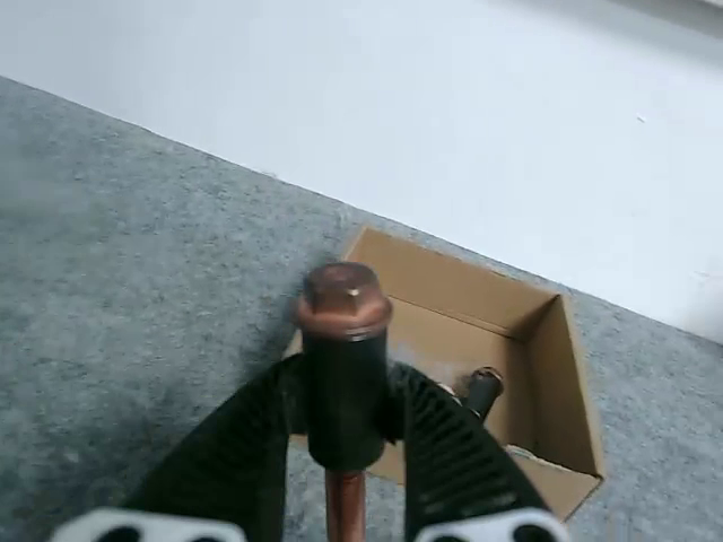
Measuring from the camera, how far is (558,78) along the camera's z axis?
1.444 ft

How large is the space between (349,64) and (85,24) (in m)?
0.26

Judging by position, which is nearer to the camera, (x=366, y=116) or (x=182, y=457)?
(x=182, y=457)

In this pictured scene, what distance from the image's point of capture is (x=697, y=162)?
446 mm

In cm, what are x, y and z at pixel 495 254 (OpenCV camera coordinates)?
(12.2, -1.7, 52.5)

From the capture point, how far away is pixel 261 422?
0.329ft

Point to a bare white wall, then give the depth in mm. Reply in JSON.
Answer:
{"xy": [452, 102], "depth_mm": 466}

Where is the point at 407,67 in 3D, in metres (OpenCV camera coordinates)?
(0.027, -0.184, 0.459)

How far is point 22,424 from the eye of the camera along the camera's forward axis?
225mm

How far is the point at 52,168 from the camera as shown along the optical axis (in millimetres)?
405

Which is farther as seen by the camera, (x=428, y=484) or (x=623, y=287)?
(x=623, y=287)

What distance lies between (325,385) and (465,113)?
0.40 meters

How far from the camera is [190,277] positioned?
347 mm

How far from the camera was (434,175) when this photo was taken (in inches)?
19.70

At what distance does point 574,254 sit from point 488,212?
0.310ft

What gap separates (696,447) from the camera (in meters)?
0.36

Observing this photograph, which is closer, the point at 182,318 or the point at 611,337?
the point at 182,318

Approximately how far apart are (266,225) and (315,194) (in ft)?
0.33
